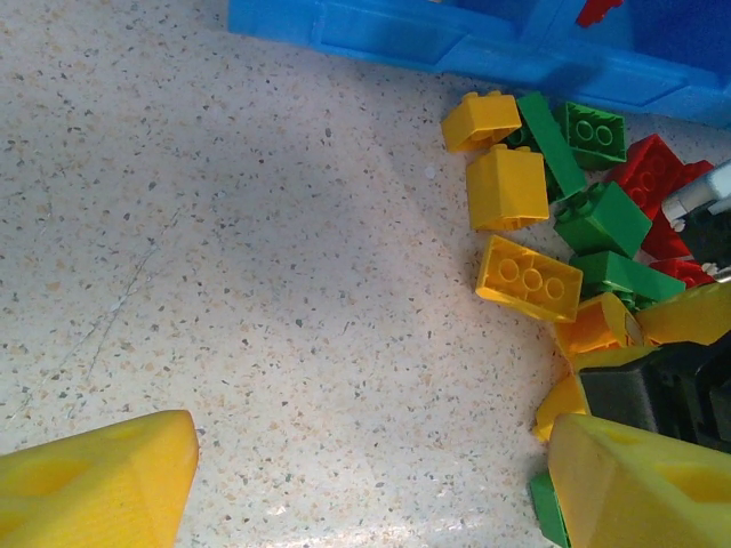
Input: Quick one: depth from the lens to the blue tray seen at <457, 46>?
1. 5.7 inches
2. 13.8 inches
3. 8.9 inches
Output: 3
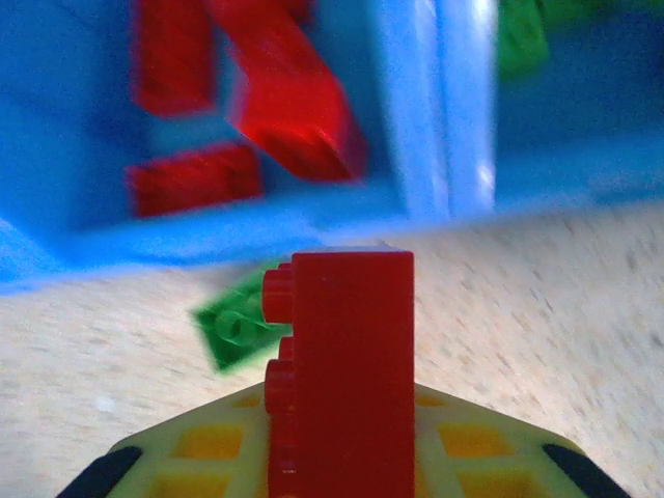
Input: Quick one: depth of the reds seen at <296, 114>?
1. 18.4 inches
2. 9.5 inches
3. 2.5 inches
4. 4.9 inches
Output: 4
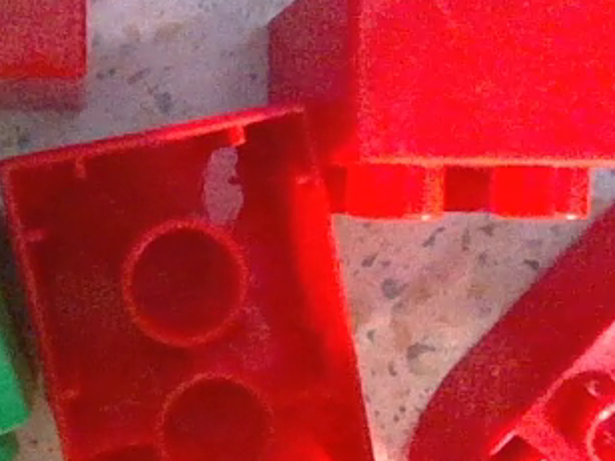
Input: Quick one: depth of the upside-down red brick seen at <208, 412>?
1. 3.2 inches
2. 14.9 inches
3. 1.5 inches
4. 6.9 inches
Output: 1
